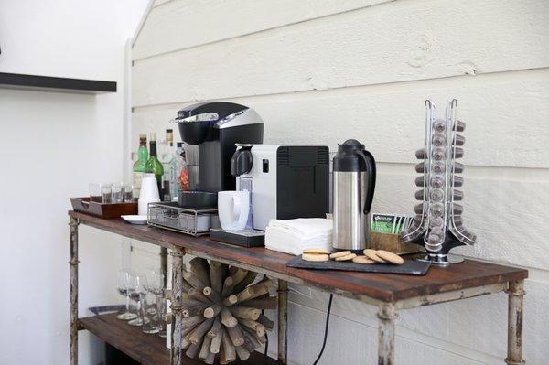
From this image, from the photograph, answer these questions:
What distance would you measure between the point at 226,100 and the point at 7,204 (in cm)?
114

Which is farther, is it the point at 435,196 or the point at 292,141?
the point at 292,141

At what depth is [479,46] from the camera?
1.55m

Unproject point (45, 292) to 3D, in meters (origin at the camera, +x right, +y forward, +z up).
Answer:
(-1.05, 2.91, -0.50)

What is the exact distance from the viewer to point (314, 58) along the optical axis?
2023 millimetres

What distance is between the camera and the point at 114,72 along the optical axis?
121 inches

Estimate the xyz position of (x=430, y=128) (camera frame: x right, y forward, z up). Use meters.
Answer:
(0.35, 1.42, 0.12)

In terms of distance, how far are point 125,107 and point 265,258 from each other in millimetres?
1849

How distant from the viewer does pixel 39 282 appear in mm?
2895

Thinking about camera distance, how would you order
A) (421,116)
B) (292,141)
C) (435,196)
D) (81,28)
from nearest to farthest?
(435,196) → (421,116) → (292,141) → (81,28)

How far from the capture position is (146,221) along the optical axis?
2.13 m

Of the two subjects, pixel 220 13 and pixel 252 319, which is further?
pixel 220 13

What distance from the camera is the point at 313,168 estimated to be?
5.87 ft

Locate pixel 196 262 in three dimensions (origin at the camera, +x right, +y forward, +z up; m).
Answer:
(-0.25, 2.01, -0.25)

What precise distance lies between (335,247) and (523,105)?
546 mm

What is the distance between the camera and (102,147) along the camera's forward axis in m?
3.05

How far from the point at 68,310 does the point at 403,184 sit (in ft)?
6.21

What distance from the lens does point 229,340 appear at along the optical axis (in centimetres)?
194

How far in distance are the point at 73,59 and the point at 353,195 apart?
76.6 inches

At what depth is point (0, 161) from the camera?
278 cm

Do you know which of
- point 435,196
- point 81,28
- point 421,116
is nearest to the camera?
point 435,196

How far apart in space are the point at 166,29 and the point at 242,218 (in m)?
1.34

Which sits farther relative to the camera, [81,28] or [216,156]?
[81,28]
